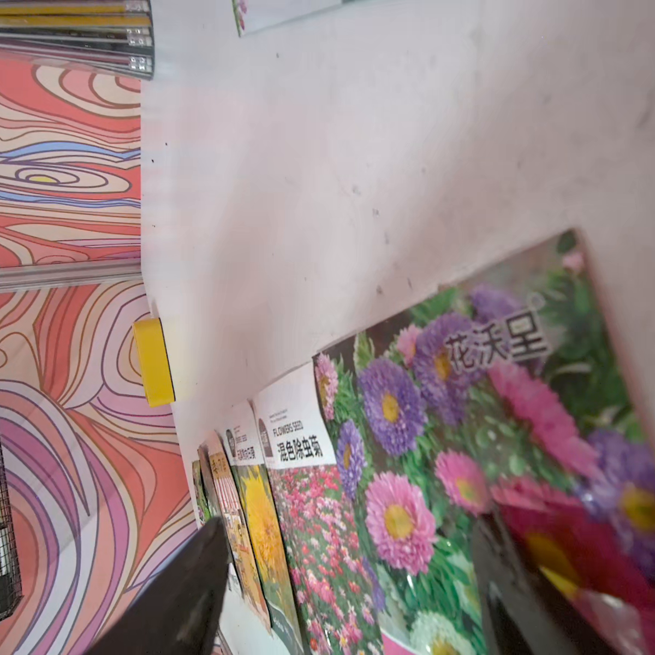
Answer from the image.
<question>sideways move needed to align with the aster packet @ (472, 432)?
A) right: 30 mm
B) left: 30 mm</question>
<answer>A</answer>
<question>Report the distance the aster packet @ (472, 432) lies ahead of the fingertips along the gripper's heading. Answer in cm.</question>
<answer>1.2 cm.</answer>
